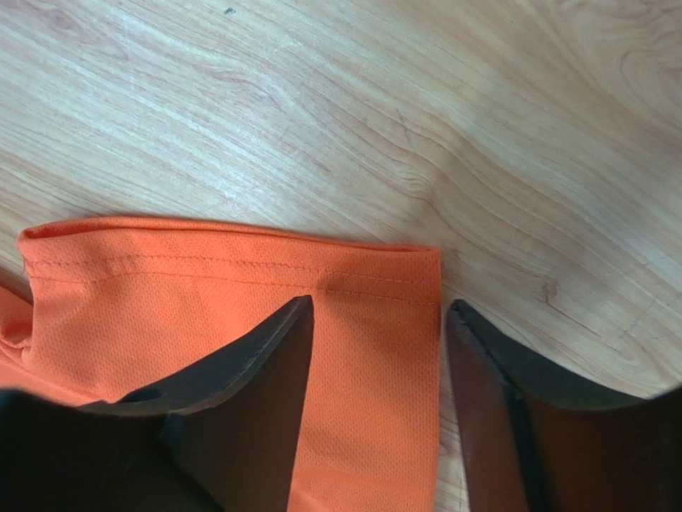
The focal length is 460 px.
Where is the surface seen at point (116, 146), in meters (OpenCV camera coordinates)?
(-0.077, -0.037, 0.163)

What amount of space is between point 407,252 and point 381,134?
1.49 inches

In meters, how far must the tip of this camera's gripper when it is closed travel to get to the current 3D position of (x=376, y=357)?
0.03

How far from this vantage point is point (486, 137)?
5.09 inches

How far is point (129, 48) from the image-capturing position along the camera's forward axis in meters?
0.15

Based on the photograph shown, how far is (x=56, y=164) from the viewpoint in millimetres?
172

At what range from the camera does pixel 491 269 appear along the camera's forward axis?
0.14m

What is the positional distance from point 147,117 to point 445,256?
108 millimetres

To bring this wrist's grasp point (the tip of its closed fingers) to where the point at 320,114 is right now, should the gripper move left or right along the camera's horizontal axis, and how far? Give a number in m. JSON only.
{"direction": "left", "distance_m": 0.018}

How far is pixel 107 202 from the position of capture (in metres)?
0.17

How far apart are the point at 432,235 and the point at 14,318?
179mm

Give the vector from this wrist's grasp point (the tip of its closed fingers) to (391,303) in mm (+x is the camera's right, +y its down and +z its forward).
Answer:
(5, 0, 8)

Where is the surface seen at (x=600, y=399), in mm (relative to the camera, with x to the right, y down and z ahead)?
(39, 22, 65)

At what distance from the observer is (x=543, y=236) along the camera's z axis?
0.14m

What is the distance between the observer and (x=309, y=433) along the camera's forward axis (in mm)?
181

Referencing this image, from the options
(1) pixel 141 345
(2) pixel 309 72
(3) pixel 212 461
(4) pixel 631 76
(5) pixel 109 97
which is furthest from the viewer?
(1) pixel 141 345

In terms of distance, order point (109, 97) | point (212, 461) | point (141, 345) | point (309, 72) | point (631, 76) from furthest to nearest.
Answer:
point (141, 345) > point (109, 97) > point (309, 72) > point (631, 76) > point (212, 461)

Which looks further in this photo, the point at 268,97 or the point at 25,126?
the point at 25,126

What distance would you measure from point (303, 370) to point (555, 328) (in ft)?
0.28

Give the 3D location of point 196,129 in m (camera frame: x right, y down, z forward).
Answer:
(-0.046, -0.041, 0.152)

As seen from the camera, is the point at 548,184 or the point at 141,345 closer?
the point at 548,184

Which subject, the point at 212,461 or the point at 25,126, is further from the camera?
the point at 25,126

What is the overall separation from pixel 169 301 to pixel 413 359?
95mm

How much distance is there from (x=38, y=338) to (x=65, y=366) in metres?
0.01

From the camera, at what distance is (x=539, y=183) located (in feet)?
0.43

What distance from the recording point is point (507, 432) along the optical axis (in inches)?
2.82

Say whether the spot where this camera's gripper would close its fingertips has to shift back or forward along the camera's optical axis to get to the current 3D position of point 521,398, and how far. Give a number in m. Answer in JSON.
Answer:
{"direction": "back", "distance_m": 0.082}
